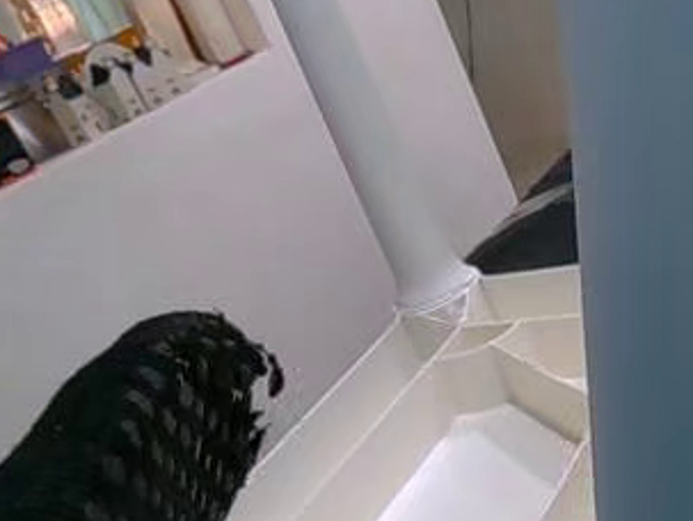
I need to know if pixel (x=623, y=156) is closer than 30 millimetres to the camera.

No

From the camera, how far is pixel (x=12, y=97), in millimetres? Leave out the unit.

984

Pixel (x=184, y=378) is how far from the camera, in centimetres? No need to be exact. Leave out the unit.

9

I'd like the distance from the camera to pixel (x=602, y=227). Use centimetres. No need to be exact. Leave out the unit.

7

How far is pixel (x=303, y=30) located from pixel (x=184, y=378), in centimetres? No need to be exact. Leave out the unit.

37

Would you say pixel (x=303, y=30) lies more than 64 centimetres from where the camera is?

No

